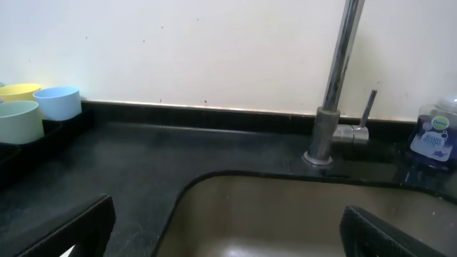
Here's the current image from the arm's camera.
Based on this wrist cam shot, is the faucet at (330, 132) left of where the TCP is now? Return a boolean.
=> false
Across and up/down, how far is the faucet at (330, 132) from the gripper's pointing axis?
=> The alignment correction needed for the faucet at (330, 132) in the end effector's frame is 160 mm right and 103 mm down.
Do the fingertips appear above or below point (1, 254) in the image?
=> In the image, the fingertips are above point (1, 254).
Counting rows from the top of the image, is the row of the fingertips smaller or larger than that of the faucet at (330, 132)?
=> The row number is larger for the fingertips.
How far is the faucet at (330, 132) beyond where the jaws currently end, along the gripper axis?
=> For the fingertips to be even with the faucet at (330, 132), the arm must advance 261 mm.
